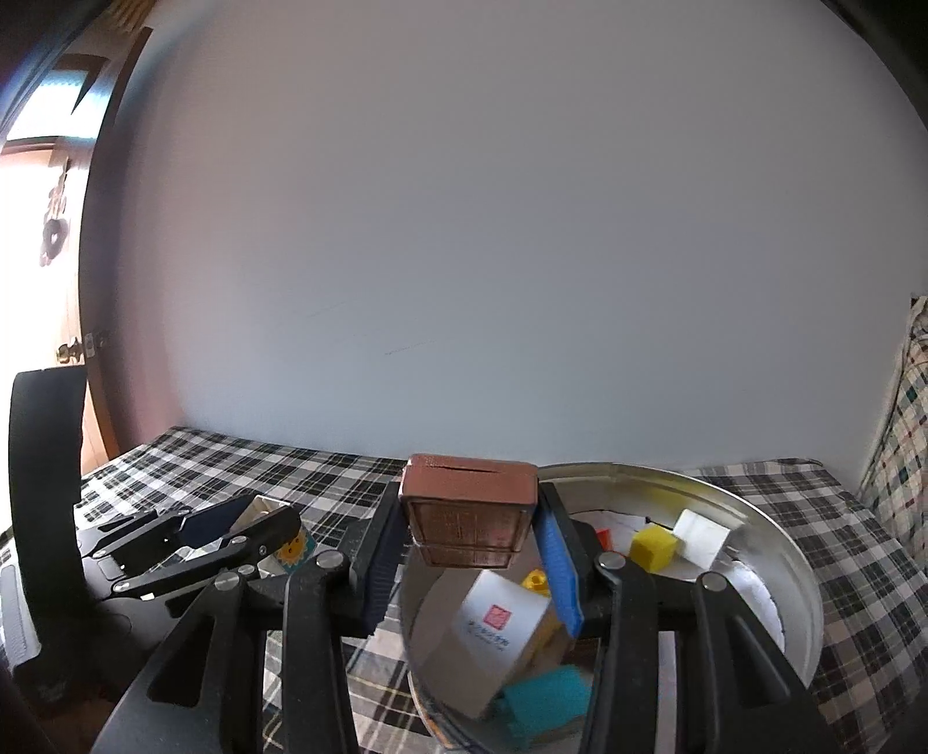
[request] Does the rose-brown box measure less than 0.93 inches from side to side?
[A] No
[B] Yes
[reply] A
